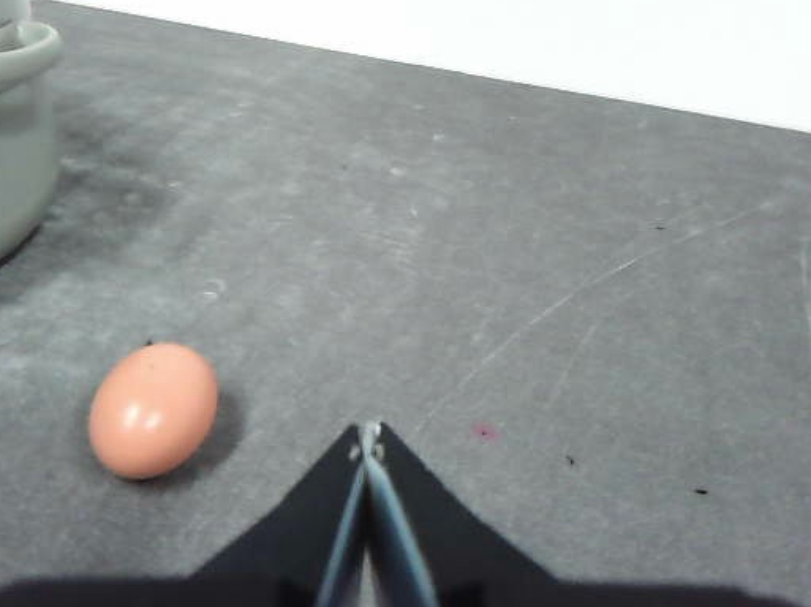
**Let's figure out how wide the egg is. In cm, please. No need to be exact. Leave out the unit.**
4

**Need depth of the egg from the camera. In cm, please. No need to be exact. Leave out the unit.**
25

